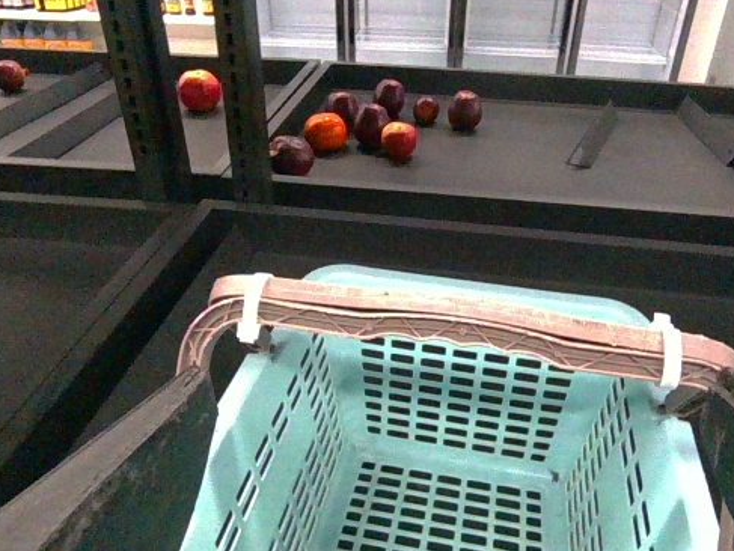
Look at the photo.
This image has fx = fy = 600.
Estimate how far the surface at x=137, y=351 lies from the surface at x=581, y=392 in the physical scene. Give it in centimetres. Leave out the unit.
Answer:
49.6
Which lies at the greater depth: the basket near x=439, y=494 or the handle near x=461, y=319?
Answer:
basket
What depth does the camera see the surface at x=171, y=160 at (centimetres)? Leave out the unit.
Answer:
92.2
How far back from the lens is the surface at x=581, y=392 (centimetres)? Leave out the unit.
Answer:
50.6
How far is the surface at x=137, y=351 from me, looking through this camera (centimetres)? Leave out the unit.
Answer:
71.8
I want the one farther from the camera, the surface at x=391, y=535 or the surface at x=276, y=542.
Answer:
surface at x=391, y=535
